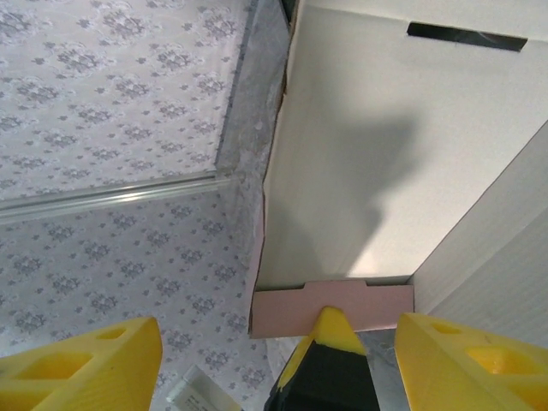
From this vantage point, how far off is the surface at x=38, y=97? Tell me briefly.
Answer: Maybe 49.5 cm.
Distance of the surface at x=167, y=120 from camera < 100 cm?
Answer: Yes.
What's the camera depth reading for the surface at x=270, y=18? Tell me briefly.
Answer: It's roughly 40.5 cm from the lens.
